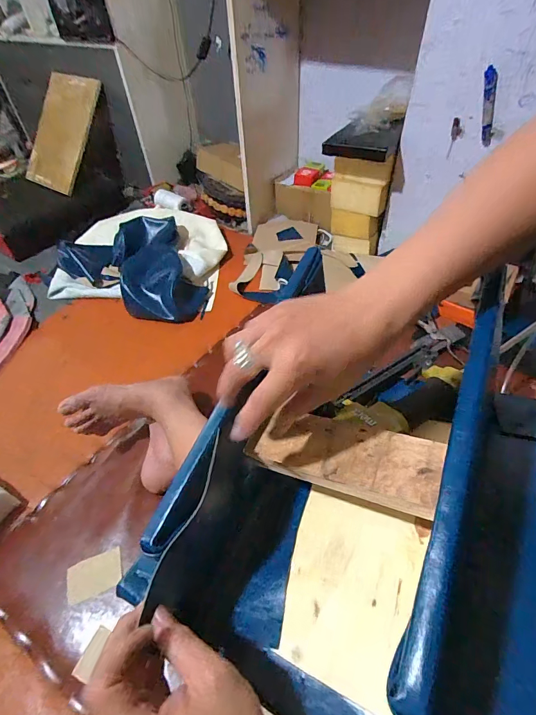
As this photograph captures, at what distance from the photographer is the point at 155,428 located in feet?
2.29

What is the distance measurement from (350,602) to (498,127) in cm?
91.6

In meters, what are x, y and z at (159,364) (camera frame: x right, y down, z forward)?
(-0.269, 0.017, 0.890)

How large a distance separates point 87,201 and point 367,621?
5.201ft

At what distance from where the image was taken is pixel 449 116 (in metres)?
0.78

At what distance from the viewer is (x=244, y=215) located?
4.040 ft

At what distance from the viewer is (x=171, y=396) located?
2.190 ft

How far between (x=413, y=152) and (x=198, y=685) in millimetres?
1020

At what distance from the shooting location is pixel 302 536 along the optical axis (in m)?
0.38

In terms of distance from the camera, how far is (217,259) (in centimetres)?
109.9

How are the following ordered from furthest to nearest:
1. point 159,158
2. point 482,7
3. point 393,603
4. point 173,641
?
1. point 159,158
2. point 482,7
3. point 393,603
4. point 173,641

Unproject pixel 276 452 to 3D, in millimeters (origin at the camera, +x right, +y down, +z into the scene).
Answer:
(9, 96, 364)

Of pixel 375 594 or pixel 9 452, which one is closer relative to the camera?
pixel 375 594

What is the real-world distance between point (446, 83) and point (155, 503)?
1024 mm

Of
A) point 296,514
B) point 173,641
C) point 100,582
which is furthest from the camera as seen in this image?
point 100,582

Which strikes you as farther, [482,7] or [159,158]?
[159,158]

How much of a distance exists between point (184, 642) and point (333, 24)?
3.937 feet

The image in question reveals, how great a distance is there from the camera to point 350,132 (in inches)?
35.87

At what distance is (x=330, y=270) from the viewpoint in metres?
1.08

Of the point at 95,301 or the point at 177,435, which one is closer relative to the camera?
the point at 177,435

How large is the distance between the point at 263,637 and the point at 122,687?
0.448 feet

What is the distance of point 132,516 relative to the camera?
25.16 inches

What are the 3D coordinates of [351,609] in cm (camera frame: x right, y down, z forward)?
(7.3, 22.1, 31.5)
